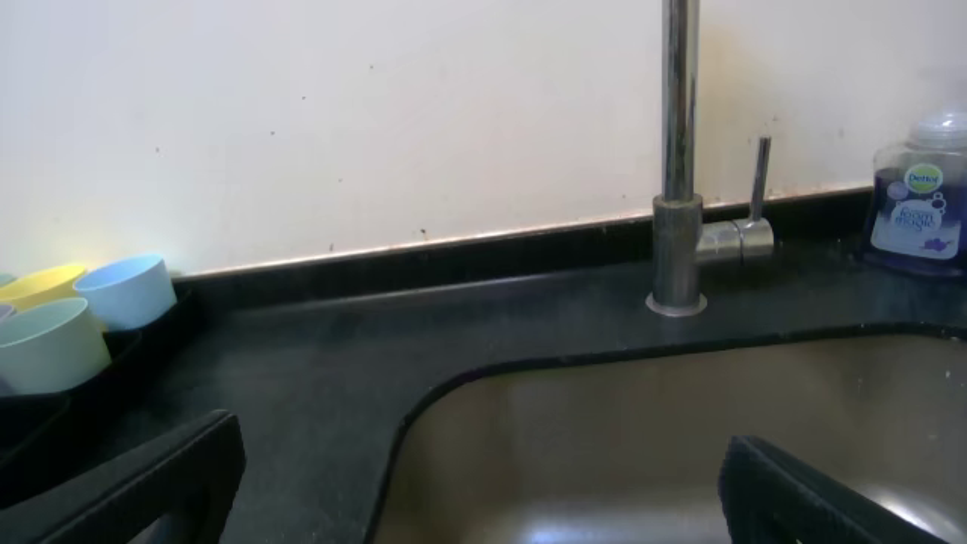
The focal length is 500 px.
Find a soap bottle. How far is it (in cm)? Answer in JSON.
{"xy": [917, 209], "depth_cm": 38.1}
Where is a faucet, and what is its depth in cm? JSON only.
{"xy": [692, 244], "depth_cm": 37.2}
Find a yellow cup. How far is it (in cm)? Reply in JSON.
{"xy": [46, 286], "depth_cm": 49.9}
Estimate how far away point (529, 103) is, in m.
0.439
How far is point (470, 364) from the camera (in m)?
0.387
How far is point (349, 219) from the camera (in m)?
0.496
